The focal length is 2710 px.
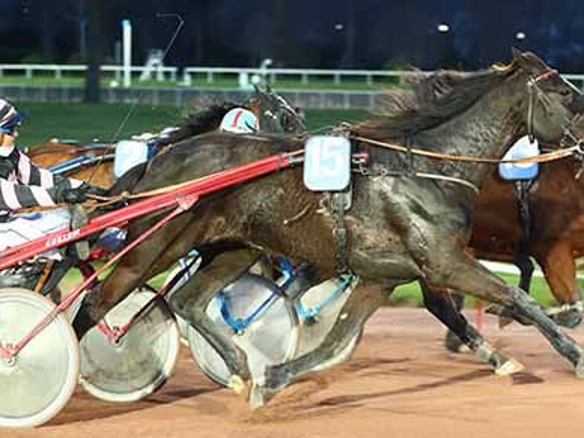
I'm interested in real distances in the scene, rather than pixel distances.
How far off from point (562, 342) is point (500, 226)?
186cm

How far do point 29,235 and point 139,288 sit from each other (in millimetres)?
1020

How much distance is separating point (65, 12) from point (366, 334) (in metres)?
60.8

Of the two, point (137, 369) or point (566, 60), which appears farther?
point (566, 60)

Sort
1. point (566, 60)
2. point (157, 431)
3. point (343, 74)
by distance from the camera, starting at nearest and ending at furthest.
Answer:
1. point (157, 431)
2. point (343, 74)
3. point (566, 60)

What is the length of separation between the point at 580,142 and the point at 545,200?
1840 mm

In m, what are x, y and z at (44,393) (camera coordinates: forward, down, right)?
(12.57, 0.81, -1.14)

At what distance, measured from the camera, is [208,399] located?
46.1ft

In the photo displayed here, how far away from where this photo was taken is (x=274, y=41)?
243ft

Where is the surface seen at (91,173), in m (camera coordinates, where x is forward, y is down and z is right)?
(17.51, -0.29, -1.29)

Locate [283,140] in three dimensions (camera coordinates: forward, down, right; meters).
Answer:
(13.47, -0.39, -0.04)

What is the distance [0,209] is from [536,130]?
8.68 feet

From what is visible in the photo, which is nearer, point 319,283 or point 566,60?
point 319,283

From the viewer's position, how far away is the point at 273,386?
13135mm

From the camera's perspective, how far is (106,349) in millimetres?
13840

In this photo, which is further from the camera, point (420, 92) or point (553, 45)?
point (553, 45)

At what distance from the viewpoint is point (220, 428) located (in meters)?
12.8

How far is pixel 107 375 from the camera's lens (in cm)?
1383

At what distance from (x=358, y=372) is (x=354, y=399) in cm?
149

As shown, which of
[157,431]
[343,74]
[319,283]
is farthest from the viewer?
[343,74]

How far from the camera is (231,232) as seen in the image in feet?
44.1

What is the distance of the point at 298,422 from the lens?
1298cm

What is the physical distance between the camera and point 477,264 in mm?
12926
